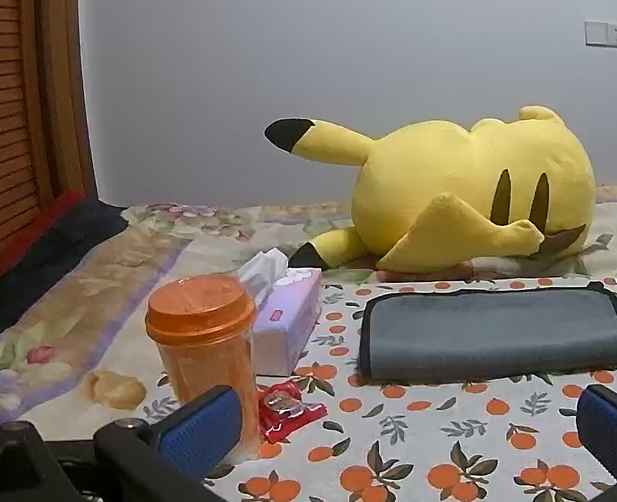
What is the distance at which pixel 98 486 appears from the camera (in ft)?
0.304

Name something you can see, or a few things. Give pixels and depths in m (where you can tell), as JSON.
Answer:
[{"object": "bed", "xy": [59, 303], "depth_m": 0.697}, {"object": "grey towel", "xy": [503, 338], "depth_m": 0.498}, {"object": "yellow plush toy", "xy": [471, 194]}, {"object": "orange-print cloth", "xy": [408, 471], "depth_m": 0.363}, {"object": "orange-lidded cup", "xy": [202, 338], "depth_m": 0.347}]

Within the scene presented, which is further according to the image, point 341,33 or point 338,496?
point 341,33

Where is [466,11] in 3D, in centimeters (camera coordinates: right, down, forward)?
(51.9, -84.6, 162.2)

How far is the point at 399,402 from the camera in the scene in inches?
17.75

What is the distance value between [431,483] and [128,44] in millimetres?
1960

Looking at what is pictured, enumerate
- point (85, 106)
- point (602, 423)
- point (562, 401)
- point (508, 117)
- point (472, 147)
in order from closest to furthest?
1. point (602, 423)
2. point (562, 401)
3. point (472, 147)
4. point (508, 117)
5. point (85, 106)

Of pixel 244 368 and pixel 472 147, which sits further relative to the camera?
pixel 472 147

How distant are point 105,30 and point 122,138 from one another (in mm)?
446

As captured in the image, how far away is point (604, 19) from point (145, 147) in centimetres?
180.2

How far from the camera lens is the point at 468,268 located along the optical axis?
0.757 m

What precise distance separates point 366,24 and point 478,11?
0.395m

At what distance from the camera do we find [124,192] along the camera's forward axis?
205.0cm

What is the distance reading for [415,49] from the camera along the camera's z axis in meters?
1.698

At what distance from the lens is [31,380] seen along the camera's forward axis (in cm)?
52.9

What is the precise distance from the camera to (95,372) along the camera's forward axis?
568 mm

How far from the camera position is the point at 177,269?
84.9cm

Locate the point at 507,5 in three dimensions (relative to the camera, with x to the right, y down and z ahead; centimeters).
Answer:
(66.0, -87.5, 158.7)
